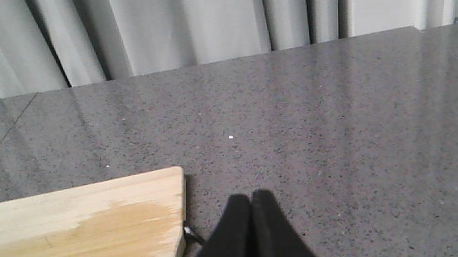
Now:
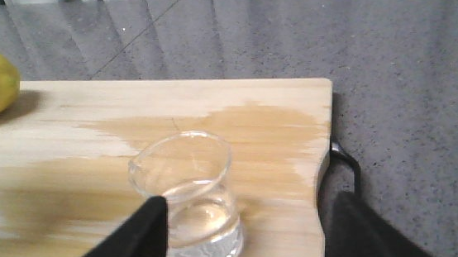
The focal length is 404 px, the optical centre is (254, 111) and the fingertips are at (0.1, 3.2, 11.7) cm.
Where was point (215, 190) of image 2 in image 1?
out of view
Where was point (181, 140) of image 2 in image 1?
out of view
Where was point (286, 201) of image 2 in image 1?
out of view
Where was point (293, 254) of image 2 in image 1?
out of view
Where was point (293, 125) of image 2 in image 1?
[153, 218]
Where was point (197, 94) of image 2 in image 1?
[66, 205]
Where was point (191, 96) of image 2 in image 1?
[60, 208]
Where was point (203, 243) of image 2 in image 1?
out of view
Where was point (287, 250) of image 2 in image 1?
out of view
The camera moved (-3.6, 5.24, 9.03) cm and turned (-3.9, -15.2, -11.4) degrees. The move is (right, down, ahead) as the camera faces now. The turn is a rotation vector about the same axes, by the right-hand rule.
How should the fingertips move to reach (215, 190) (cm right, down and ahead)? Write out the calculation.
Match in image 1: out of view, so can't triangulate
Estimated depth ≈ 18.0 cm
Right of the camera = (x − centre x) × depth / focal length = (215 − 254) × 18.0 / 404 = -1.7 cm
Down from the camera = (y − centre y) × depth / focal length = (190 − 111) × 18.0 / 404 = 3.5 cm
From the fingertips = (right, down, depth) − fingertips = (-1.7, 3.5, 18.0) − (0.1, 3.2, 11.7) = (-1.8, 0.3, 6.3) cm
Is that point where the fingertips would close? no
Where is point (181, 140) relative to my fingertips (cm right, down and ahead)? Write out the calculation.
Match in image 1: out of view, so can't triangulate
Estimated depth ≈ 20.8 cm
Right of the camera = (x − centre x) × depth / focal length = (181 − 254) × 20.8 / 404 = -3.8 cm
Down from the camera = (y − centre y) × depth / focal length = (140 − 111) × 20.8 / 404 = 1.5 cm
From the fingertips = (right, down, depth) − fingertips = (-3.8, 1.5, 20.8) − (0.1, 3.2, 11.7) = (-3.9, -1.7, 9.1) cm
Is that point where the fingertips would close? no
